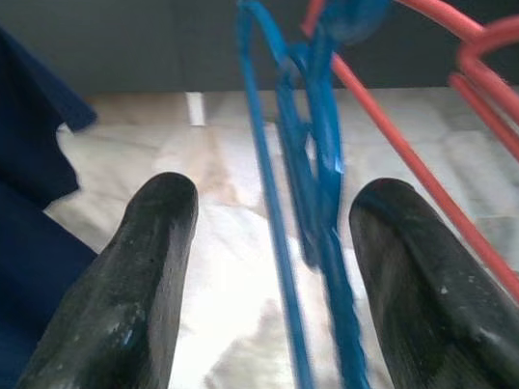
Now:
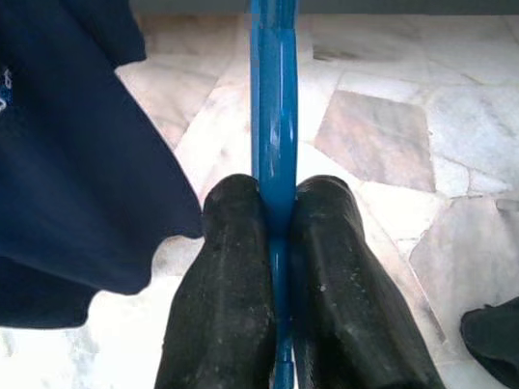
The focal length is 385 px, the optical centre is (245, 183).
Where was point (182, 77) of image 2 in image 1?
[124, 149]
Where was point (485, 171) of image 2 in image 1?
hidden
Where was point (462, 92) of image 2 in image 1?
[388, 150]
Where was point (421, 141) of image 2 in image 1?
hidden
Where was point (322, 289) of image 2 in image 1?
on the gripper
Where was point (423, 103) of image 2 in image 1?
[355, 163]
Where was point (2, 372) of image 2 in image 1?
out of view
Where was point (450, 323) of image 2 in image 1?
hidden
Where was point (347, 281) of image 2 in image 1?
on the gripper
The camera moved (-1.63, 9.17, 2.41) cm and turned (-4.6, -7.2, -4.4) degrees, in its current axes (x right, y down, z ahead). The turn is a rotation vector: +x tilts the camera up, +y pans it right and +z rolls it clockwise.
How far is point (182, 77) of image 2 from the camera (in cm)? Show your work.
Same point in image 1: (124, 149)
Lens distortion: small
Corrected for the turn = (124, 149) rotated by (4.6, 7.2, 4.4) degrees = (178, 112)
Parallax in y = 112 − 77 = 35 px
Pixels from centre = 112 − 183 = -71 px
Depth = (focal length × move down − pixels from centre × move ahead) ÷ parallax = (385 × 9.17 − (-71) × 2.41) ÷ 35 = (3530.45 − (-171.11)) ÷ 35 = 3701.56 ÷ 35 = 105.8 cm
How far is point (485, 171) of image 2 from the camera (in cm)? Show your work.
Same point in image 1: hidden, so can't triangulate
Depth ≈ 83.8 cm
